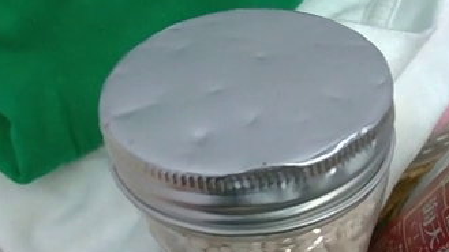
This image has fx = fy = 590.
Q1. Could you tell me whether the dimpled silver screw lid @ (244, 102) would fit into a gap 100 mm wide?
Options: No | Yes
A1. Yes

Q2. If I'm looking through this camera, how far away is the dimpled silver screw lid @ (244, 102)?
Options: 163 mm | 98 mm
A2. 98 mm

